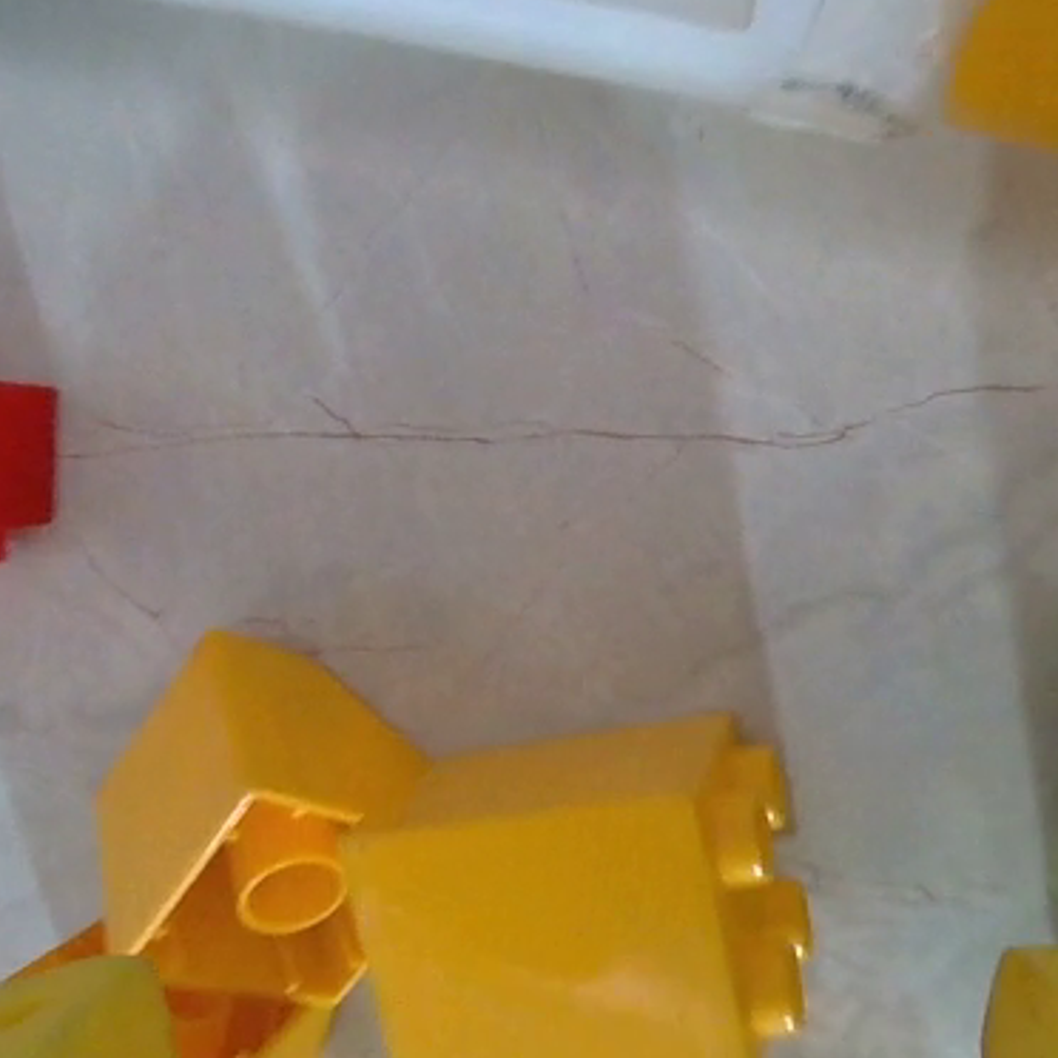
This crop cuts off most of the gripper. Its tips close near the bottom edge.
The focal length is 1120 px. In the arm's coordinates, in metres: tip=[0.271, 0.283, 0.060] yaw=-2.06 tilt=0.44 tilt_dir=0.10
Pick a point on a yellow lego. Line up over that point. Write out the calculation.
Yellow lego: pixel (584, 939)
Where the gripper would land: (615, 933)
Offset right in the picture ≈ -0.003 m
Offset up in the picture ≈ -0.001 m
Picture right, in the arm's axes = (cos(yaw), sin(yaw)) = (cos(-2.06), sin(-2.06)) = (-0.470, -0.883)
Picture up, in the arm's axes = (-sin(yaw), cos(yaw)) = (0.883, -0.470)
Move = offset right × picture right + offset up × picture up = -0.003 × (-0.470, -0.883) + (-0.001) × (0.883, -0.470) = (0.001, 0.003) m
New position = tip + move = (0.271, 0.283) + (0.001, 0.003) = (0.272, 0.286) m
Distance to move = √(0.001² + 0.003²) = 0.003 m
Already lined up (within 0.02 m)? 0.003 < 0.02, so yes
